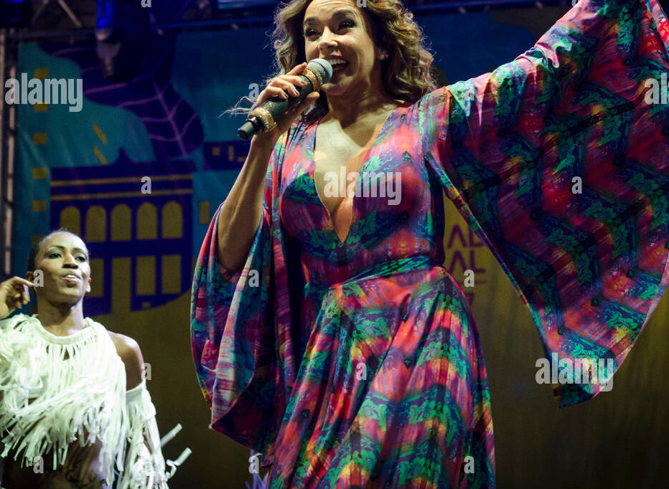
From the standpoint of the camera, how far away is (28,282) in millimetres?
4454

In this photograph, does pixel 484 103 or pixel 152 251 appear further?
pixel 152 251

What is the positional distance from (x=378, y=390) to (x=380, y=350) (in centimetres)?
10

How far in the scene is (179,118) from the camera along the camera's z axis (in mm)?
6709

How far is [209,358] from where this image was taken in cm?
251

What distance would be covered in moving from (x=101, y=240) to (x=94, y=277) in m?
0.25

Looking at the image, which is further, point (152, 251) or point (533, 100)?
point (152, 251)

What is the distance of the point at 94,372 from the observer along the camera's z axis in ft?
14.7

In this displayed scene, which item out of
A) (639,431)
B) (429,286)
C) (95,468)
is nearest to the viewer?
(429,286)

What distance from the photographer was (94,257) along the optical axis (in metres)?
6.70

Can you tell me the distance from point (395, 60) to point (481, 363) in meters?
0.83

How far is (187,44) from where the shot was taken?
267 inches

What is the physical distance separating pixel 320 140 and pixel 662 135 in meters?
0.89

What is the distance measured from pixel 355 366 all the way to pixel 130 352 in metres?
2.75

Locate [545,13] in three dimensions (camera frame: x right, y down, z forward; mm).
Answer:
(1420, -1554, 6444)

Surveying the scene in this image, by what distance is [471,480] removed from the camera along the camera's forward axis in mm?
2202

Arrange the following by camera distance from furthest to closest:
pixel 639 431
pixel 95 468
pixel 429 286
1. pixel 639 431
2. pixel 95 468
3. pixel 429 286

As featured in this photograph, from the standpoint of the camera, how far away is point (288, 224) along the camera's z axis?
237 centimetres

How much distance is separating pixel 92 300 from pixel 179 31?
196cm

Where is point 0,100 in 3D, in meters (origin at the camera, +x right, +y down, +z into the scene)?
(-2.32, -1.00, 6.78)

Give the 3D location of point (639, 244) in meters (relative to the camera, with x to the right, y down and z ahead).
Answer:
(0.79, 0.00, 2.51)

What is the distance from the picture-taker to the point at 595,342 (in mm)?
2405
